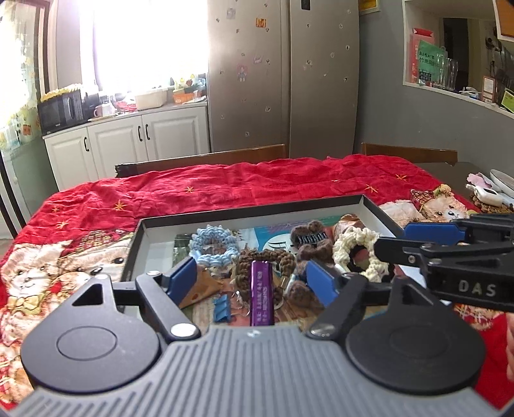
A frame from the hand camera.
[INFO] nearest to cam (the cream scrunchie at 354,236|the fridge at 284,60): the cream scrunchie
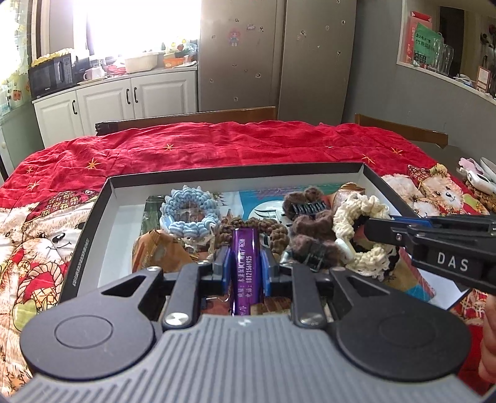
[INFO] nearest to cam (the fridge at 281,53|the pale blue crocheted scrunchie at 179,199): the pale blue crocheted scrunchie
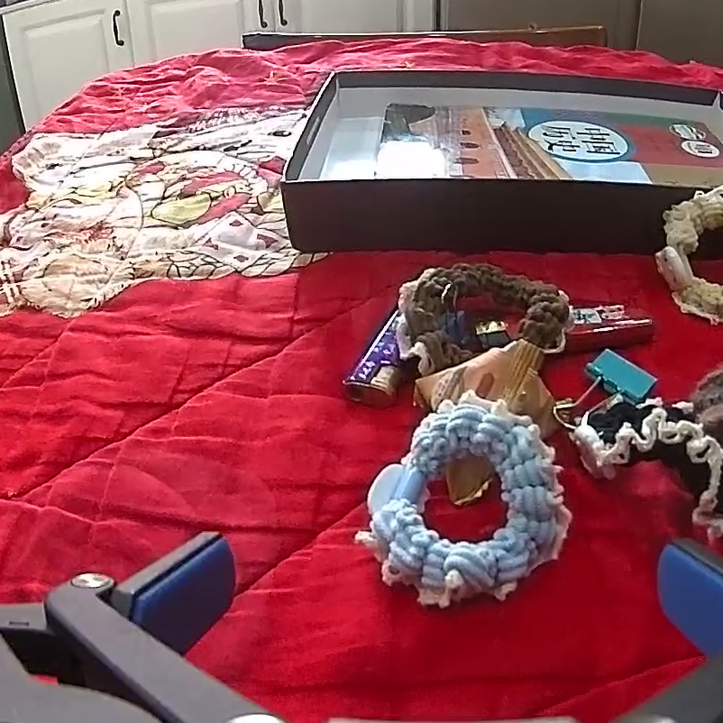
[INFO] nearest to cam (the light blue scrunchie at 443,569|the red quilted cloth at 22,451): the light blue scrunchie
